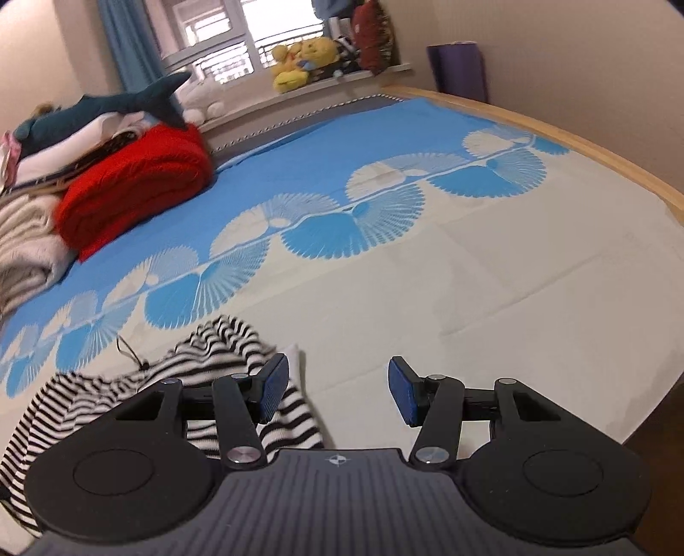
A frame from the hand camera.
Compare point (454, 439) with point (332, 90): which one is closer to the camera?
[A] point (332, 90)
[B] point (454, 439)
B
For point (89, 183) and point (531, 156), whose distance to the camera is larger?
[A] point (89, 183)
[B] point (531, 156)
A
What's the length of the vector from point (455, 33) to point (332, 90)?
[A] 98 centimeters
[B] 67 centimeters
B
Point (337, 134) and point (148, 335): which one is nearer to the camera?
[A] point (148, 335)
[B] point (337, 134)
A
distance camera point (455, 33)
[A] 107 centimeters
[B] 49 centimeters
A
